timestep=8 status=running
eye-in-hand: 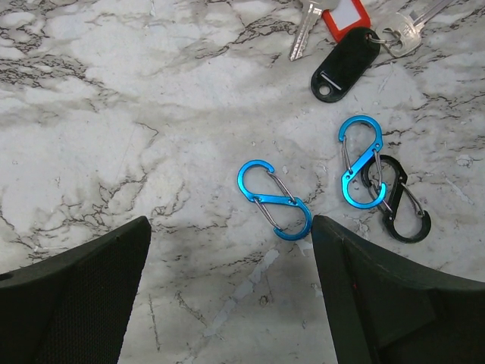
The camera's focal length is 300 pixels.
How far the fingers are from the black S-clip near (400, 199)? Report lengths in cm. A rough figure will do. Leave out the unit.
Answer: 9
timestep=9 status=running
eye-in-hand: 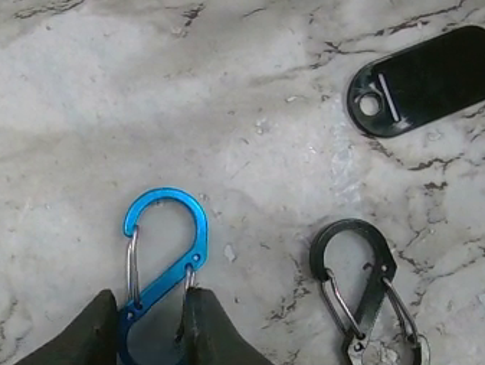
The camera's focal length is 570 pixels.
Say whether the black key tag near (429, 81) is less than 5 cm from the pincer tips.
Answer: No.
